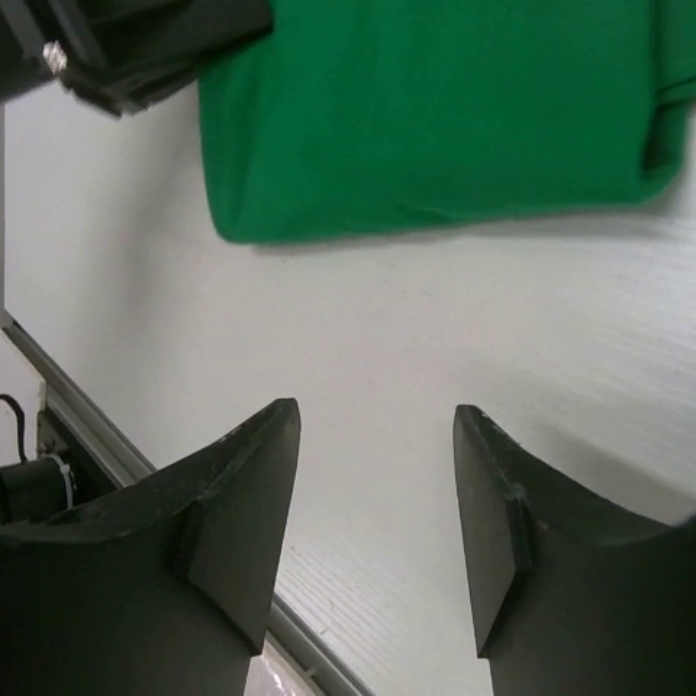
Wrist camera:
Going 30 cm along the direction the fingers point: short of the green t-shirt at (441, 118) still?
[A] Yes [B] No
B
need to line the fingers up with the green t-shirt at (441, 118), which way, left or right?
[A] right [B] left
A
